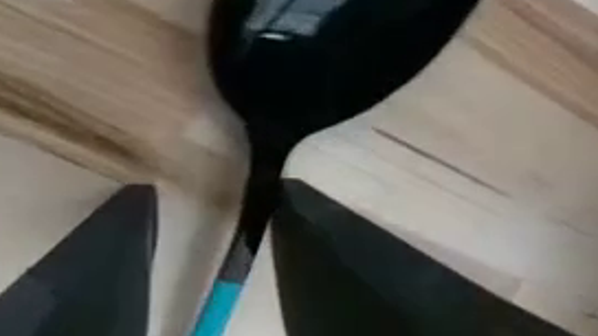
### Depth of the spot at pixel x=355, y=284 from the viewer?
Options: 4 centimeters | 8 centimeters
8 centimeters

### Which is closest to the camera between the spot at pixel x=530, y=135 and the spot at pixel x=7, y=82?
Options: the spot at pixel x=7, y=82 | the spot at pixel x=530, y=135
the spot at pixel x=7, y=82

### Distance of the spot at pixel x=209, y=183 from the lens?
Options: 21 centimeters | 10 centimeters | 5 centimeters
10 centimeters

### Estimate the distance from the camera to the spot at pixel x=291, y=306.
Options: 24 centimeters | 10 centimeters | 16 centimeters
10 centimeters

